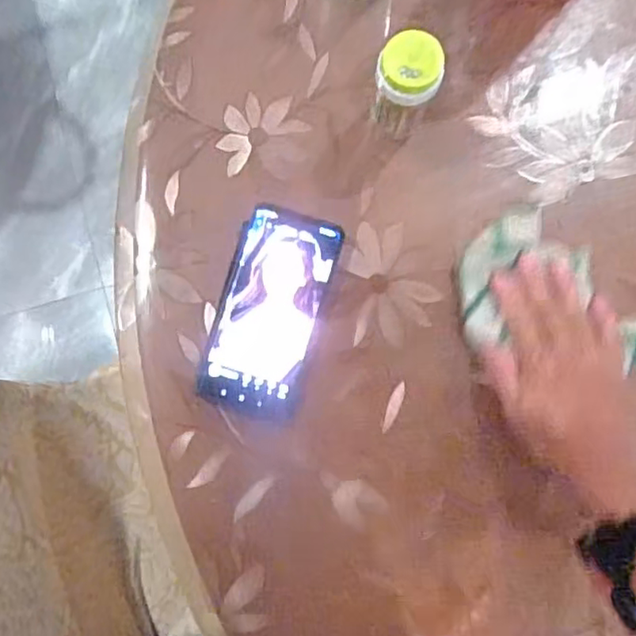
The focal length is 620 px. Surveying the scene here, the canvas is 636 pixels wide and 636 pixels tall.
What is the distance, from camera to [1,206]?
135.5 cm

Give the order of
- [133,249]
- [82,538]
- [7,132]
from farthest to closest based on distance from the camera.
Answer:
[7,132] → [82,538] → [133,249]

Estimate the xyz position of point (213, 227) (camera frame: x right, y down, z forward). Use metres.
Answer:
(-0.089, -0.076, 0.527)

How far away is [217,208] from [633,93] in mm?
366

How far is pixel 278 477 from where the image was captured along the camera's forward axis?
0.48m

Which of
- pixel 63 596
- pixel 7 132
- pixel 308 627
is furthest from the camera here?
pixel 7 132

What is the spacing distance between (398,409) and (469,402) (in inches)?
2.15

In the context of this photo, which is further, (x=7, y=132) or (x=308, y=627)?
(x=7, y=132)

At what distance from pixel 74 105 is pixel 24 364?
56.9 cm

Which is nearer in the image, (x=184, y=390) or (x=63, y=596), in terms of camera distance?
(x=184, y=390)

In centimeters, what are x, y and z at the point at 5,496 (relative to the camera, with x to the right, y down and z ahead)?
(-33.2, 19.0, 63.3)

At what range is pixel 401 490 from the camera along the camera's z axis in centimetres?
48.8

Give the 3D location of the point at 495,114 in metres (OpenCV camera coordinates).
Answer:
(0.148, -0.170, 0.545)

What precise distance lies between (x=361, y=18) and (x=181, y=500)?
443mm

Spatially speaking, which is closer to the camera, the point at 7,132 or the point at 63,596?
the point at 63,596

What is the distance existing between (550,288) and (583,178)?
0.10 m

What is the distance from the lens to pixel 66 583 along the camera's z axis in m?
0.65

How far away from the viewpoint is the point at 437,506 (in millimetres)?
485

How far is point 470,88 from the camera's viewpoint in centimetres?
55.1

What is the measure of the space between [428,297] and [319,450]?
15.1 cm

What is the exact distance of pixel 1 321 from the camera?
4.217 ft

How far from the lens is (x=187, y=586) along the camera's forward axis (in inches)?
18.54

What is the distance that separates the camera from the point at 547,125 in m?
0.55
